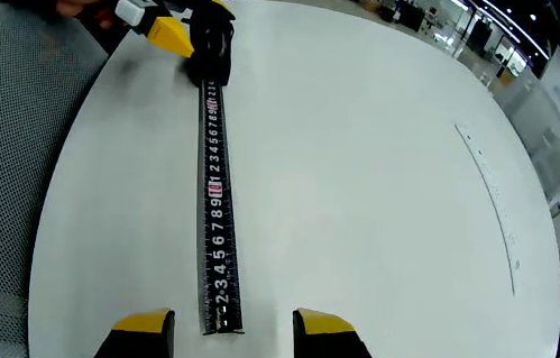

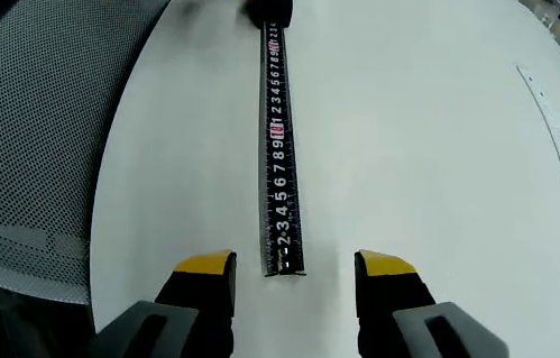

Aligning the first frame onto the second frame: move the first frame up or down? up
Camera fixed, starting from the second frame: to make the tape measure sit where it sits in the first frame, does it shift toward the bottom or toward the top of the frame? toward the bottom
